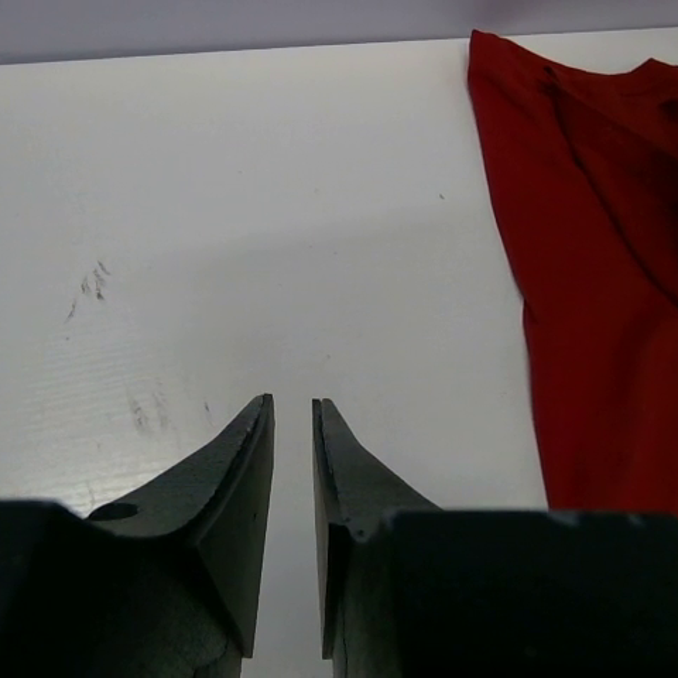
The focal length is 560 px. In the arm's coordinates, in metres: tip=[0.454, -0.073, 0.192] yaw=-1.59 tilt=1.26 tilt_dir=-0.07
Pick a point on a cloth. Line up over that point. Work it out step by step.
Cloth: pixel (646, 321)
Where the gripper would land: (253, 488)
Gap right in the picture: about 0.257 m
Gap up in the picture: about 0.114 m
Picture right, in the arm's axes = (cos(yaw), sin(yaw)) = (cos(-1.59), sin(-1.59)) = (-0.019, -1.000)
Picture up, in the arm's axes = (-sin(yaw), cos(yaw)) = (1.000, -0.019)
Move = gap right * picture right + gap up * picture up = 0.257 * (-0.019, -1.000) + 0.114 * (1.000, -0.019) = (0.109, -0.259) m
Goal = tip + move = (0.454, -0.073) + (0.109, -0.259) = (0.563, -0.332) m
Distance to move = sqrt(0.109^2 + (-0.259)^2) = 0.281 m
Already lined up (within 0.02 m)? 0.281 >= 0.02, so no
